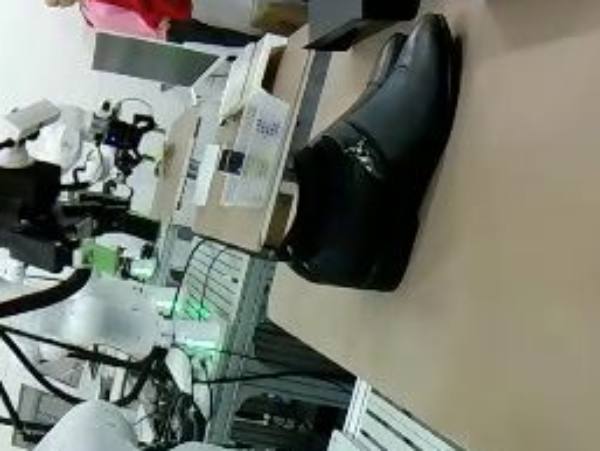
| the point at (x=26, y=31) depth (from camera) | 481.1 centimetres |
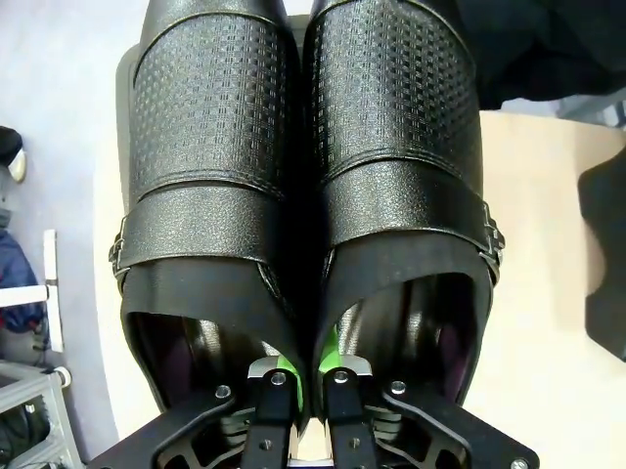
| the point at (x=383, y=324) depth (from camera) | 13.8 centimetres |
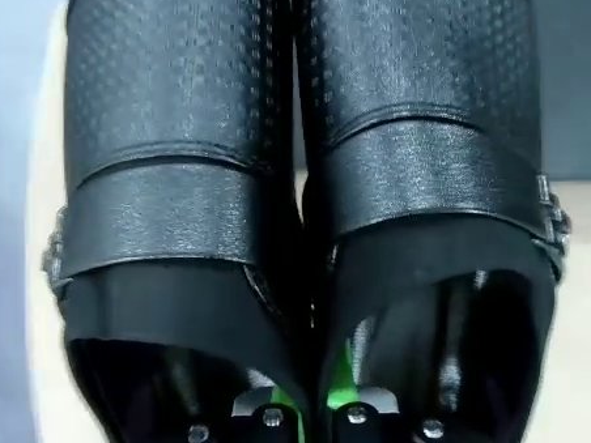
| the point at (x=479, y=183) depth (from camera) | 9.8 centimetres |
